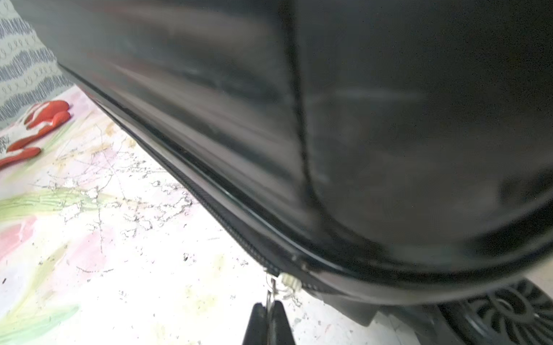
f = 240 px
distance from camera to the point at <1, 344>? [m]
0.203 m
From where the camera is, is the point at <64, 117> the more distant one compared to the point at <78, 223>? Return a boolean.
true
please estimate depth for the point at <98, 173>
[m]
0.321 m
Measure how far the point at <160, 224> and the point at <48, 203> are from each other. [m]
0.187 m
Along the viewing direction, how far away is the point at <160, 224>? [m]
0.252 m
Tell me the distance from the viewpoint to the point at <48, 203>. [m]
0.304 m
